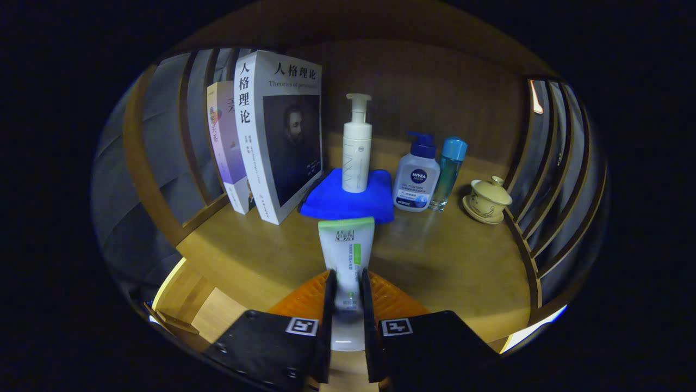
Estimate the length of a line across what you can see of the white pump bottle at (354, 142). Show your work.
Real size ≈ 4.2 cm
Edges: (342, 142), (371, 144)
Size in the image = √((371 − 342)² + (144 − 142)²) = 29 px
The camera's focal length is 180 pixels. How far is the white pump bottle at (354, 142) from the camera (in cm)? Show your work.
Depth = focal length × real size ÷ size in the image = 180 × 4.2 ÷ 29 = 26.1 cm
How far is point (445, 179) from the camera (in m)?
0.239
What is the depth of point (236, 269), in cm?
16.9
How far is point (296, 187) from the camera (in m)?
0.265
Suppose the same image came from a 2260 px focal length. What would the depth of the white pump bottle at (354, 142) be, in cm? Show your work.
Depth = focal length × real size ÷ size in the image = 2260 × 4.2 ÷ 29 = 327.3 cm
